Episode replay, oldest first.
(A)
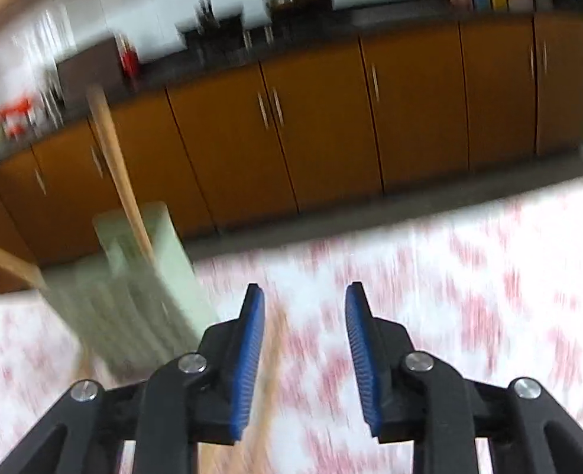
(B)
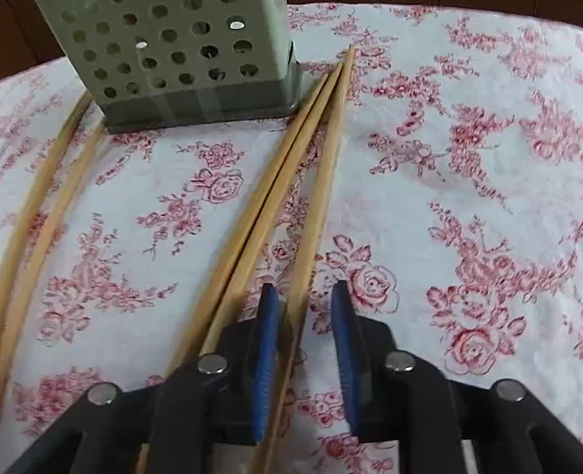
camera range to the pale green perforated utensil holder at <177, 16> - 0.14 m
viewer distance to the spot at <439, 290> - 0.13 m
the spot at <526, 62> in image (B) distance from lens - 0.20 m
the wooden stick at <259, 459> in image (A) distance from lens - 0.24 m
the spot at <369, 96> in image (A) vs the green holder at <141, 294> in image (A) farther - the spot at <369, 96> in image (A)
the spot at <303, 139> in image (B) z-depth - 0.17 m
